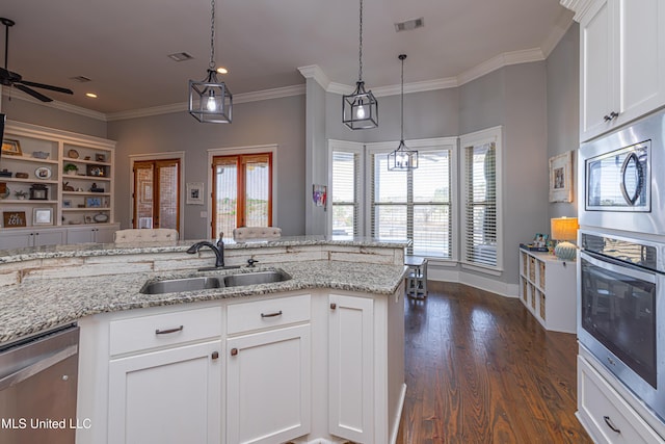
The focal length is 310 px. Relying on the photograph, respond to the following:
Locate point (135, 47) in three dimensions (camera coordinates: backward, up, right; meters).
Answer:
(-4.05, 2.29, -2.58)

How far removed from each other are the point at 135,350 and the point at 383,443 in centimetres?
123

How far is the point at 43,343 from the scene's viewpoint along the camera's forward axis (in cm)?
106

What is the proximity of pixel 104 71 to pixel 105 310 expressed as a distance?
5.05 metres

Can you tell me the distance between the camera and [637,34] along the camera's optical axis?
4.21 ft

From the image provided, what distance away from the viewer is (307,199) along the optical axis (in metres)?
4.86

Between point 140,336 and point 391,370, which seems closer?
point 140,336

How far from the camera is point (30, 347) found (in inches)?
40.4

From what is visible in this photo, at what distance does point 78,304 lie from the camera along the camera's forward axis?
1256mm

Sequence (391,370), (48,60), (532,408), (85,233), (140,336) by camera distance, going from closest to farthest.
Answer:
(140,336), (391,370), (532,408), (48,60), (85,233)

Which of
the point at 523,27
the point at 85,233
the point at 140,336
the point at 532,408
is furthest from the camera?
the point at 85,233

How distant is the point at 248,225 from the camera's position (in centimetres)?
568

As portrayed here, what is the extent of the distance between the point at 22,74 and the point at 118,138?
1849mm

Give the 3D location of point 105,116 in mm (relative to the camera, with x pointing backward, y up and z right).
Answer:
(-6555, 2231, -4827)

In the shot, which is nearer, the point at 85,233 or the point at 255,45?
the point at 255,45

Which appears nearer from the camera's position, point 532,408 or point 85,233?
point 532,408

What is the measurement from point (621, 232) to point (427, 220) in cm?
403

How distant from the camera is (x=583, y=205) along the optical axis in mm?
1669

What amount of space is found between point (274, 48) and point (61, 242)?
16.5ft

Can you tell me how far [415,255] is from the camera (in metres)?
5.37

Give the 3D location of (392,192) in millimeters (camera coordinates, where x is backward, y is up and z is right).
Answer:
(-5543, 523, 1074)

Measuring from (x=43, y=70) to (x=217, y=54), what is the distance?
2804 mm

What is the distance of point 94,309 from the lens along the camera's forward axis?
48.0 inches
